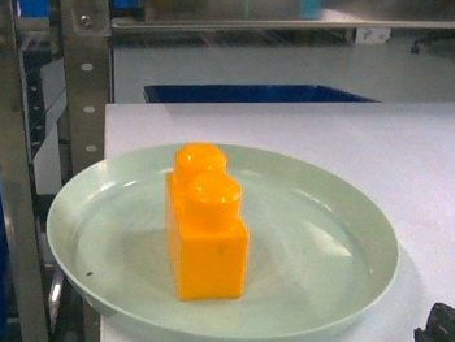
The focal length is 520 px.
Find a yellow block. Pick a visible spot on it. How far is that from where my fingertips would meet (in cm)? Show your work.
Where the fingertips would meet: pixel (201, 332), depth ~ 10.0 cm
Yellow block: pixel (206, 228), depth ~ 25.3 cm
Forward = object depth - fingertip depth = 25.3 - 10.0 = 15.3 cm
Right of the fingertips ~ 1.5 cm
Down from the fingertips ~ -1.6 cm
Total distance = sqrt(forward**2 + right**2 + down**2) = sqrt(15.3**2 + 1.5**2 + (-1.6)**2) = 15.5 cm
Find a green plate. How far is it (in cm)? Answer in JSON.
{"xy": [324, 246], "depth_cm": 31.1}
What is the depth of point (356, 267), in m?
0.29
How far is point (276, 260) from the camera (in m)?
0.30
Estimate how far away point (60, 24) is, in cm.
58.8
